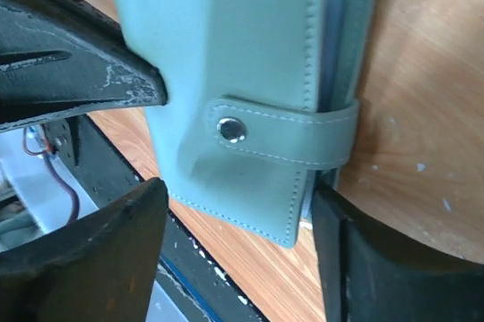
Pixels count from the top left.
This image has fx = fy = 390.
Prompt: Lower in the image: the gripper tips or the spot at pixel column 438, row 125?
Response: The gripper tips

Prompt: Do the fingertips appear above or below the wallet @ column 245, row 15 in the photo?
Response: Below

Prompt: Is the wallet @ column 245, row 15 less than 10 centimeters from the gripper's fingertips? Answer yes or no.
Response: Yes

